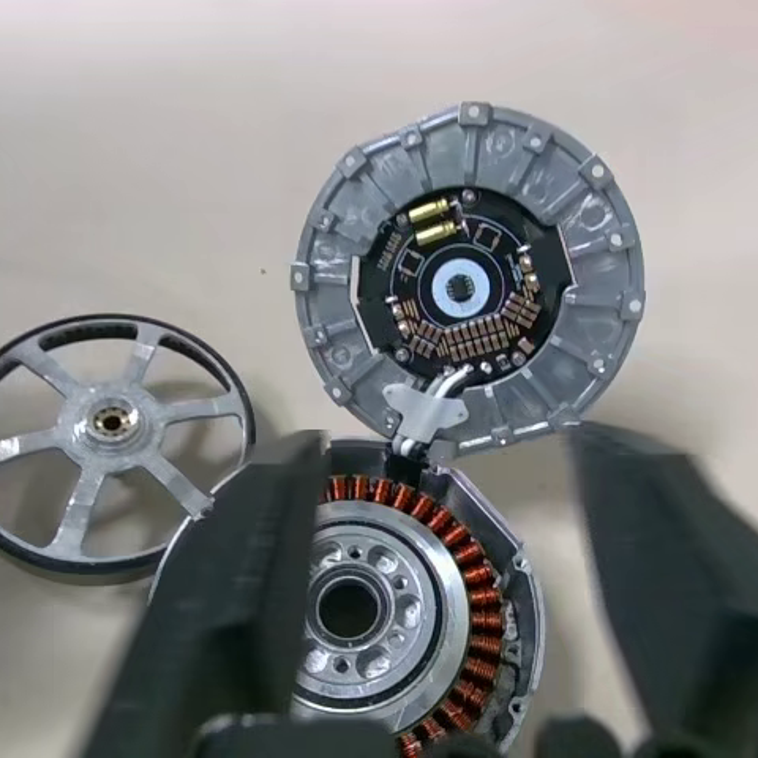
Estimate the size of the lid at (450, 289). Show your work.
Actual size ~ 9.1 cm
Endpoints: (306, 345), (632, 219)
Size in the image = sqrt((632 - 306)**2 + (345 - 219)**2) = 350 px
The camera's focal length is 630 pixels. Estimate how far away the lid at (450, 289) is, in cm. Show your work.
Depth = focal length * actual size / size in the image = 630 * 9.1 / 350 = 16.4 cm
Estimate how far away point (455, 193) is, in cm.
16.4
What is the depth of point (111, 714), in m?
0.058
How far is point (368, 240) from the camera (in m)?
0.169
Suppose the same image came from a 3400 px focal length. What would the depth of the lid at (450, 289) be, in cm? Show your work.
Depth = focal length * actual size / size in the image = 3400 * 9.1 / 350 = 88.4 cm
